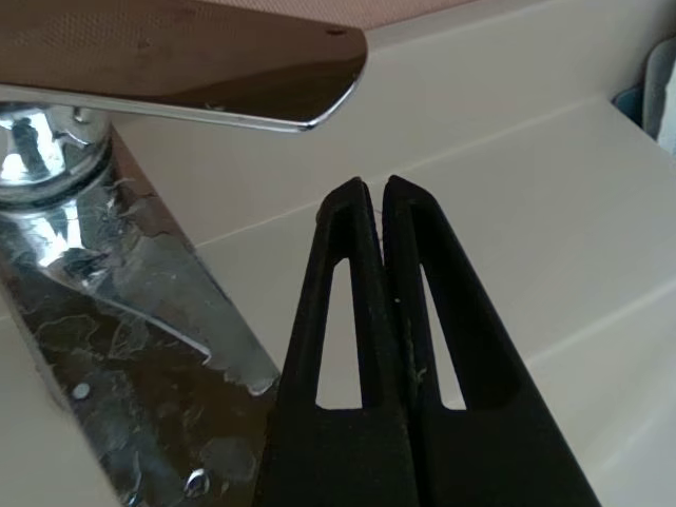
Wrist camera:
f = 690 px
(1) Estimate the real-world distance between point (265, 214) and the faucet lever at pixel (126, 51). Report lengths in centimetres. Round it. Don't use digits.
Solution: Twenty centimetres.
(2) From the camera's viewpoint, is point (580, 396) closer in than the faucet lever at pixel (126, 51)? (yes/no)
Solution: No.
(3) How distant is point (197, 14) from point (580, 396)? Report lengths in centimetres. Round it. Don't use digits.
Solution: Twenty-seven centimetres.
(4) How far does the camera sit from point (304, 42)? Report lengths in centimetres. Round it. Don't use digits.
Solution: Fourteen centimetres.
